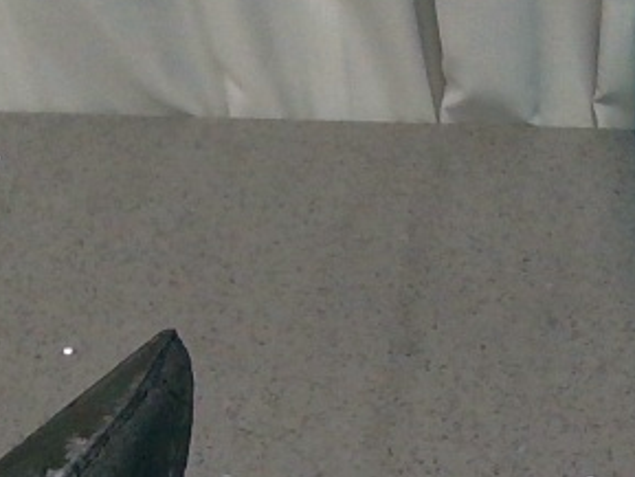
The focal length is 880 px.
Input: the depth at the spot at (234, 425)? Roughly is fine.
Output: 0.44 m
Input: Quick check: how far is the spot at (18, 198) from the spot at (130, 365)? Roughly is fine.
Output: 0.55 m
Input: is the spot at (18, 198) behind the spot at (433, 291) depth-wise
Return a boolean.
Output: true
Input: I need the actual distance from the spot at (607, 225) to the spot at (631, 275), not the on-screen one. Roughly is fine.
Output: 0.05 m
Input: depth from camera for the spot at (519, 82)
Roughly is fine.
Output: 0.62 m
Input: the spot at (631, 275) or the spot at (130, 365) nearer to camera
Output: the spot at (130, 365)
